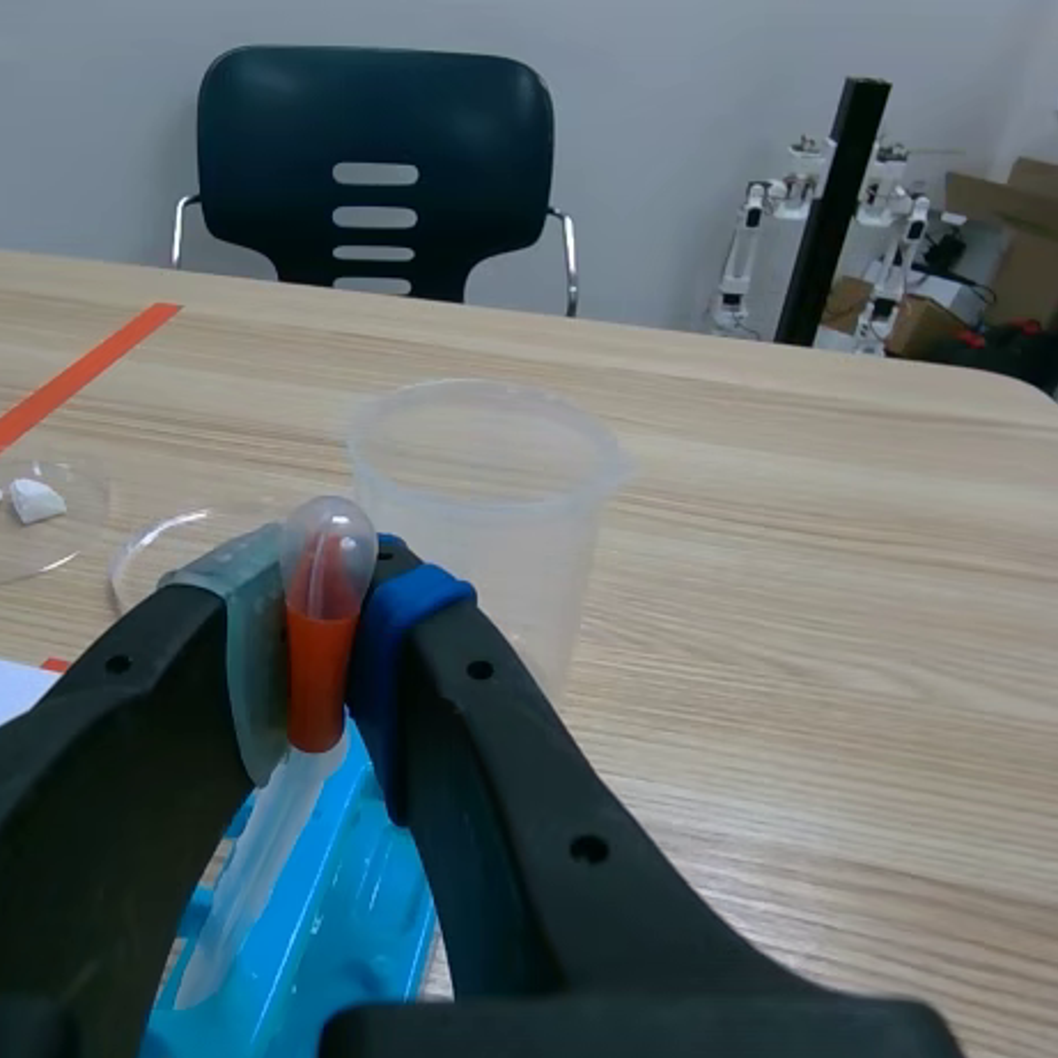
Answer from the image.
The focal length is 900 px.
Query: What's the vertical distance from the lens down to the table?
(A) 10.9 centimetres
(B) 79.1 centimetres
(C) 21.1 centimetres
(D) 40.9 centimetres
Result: (C)
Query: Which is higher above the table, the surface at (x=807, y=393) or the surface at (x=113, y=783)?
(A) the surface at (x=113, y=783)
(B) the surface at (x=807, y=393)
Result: (A)
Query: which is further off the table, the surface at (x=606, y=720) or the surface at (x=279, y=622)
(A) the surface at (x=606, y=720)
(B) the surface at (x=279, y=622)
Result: (B)
